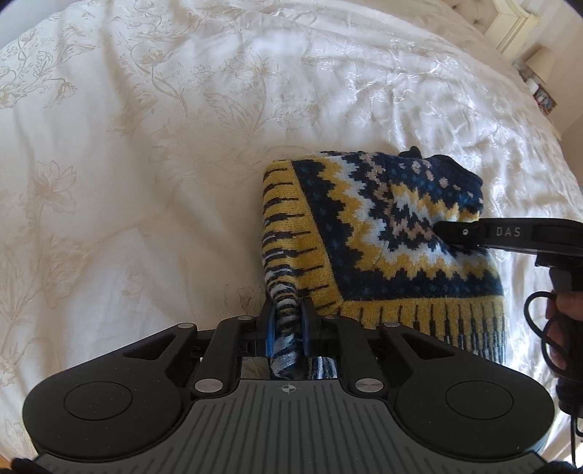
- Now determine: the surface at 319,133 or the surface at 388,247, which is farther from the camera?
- The surface at 319,133.
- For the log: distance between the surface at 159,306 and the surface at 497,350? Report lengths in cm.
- 26.7 cm.
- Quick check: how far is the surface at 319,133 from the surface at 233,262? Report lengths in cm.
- 15.8 cm.
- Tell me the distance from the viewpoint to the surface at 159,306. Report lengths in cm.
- 16.0 cm.
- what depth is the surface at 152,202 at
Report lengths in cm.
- 19.2 cm.
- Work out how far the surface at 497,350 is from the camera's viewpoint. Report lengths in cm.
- 16.6 cm.
